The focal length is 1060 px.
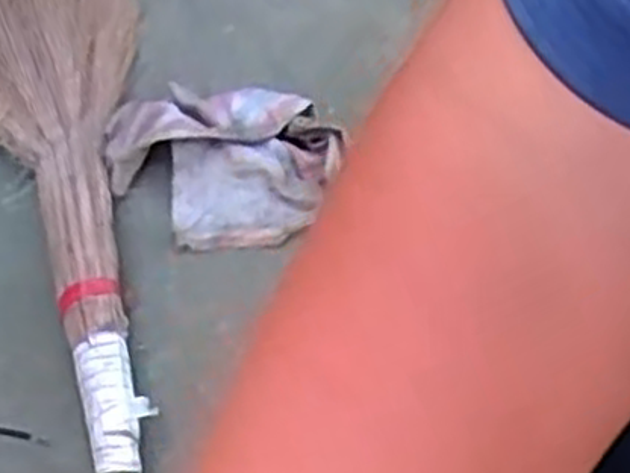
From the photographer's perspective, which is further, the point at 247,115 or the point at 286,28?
the point at 286,28

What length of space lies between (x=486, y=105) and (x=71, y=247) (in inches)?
26.71

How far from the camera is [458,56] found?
0.22 metres

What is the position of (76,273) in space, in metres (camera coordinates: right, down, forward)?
(-0.190, 0.030, 0.846)

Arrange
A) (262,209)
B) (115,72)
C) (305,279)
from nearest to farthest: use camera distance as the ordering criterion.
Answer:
(305,279) < (262,209) < (115,72)

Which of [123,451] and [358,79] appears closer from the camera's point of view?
[123,451]

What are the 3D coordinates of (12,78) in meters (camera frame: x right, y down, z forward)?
(-0.273, -0.142, 0.974)

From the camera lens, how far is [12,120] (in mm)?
955

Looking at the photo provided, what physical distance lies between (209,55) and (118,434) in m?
0.44

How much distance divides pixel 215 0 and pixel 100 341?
0.41 m

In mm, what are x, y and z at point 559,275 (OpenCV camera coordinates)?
(50, 8, 218)

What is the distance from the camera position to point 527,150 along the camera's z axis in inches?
8.20

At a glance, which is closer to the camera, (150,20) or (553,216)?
(553,216)

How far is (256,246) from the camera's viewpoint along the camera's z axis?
0.89m

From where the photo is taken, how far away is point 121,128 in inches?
37.39

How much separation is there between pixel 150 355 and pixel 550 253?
64.6 cm

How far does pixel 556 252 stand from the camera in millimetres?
216

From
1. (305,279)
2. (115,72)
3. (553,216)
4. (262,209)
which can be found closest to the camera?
(553,216)

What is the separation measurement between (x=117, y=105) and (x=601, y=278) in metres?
0.82

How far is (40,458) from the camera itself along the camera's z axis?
752mm

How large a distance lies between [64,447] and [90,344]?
0.271 feet

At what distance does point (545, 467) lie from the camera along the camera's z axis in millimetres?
239

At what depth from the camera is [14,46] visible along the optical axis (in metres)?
0.99
